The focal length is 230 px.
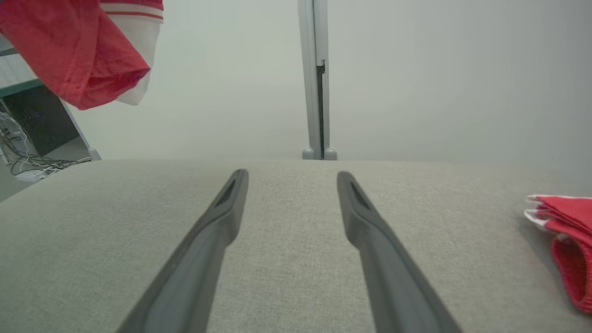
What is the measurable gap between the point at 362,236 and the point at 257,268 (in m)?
0.183

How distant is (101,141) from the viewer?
3.094 ft

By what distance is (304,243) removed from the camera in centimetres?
25.3

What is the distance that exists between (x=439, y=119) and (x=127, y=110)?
3.381ft

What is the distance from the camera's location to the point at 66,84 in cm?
19.4

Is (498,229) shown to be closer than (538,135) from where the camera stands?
Yes

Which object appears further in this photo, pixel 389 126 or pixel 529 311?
pixel 389 126

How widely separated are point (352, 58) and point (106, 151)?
1.069m

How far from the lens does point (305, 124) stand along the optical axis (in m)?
0.690

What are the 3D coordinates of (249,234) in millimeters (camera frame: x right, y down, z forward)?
(-54, 83, 270)

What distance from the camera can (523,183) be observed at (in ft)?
1.037

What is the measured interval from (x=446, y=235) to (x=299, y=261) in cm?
16.5

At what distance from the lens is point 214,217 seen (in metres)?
0.079

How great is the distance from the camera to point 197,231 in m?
0.073

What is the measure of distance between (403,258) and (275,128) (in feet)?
2.216

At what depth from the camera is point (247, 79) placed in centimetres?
66.0

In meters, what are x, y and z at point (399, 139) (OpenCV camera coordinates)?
(0.300, -0.074, 0.646)

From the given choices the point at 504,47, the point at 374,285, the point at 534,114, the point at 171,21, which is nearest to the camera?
the point at 374,285

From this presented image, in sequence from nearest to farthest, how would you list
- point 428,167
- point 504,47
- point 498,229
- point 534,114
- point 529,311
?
point 529,311, point 498,229, point 428,167, point 504,47, point 534,114

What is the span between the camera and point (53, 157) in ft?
5.021

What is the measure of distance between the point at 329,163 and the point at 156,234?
0.294 m

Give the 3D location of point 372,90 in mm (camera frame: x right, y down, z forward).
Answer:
(205, -197, 597)

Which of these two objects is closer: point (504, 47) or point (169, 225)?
point (169, 225)
